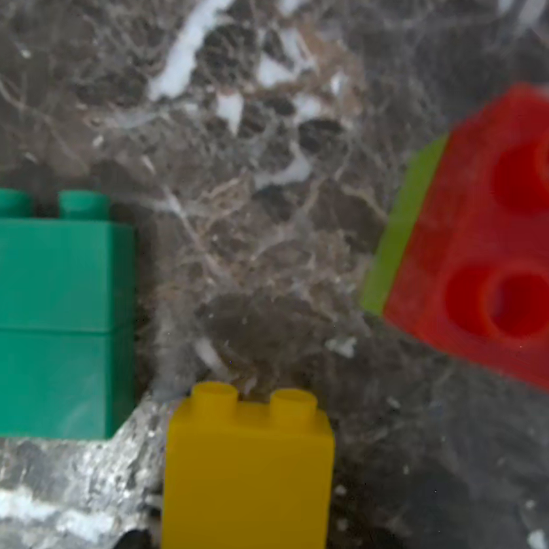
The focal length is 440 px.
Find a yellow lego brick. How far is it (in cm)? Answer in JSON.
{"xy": [246, 504], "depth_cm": 8.3}
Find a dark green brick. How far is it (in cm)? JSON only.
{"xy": [39, 320], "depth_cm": 8.1}
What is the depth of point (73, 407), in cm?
8.3
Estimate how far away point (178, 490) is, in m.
0.08
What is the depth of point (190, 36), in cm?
9.1
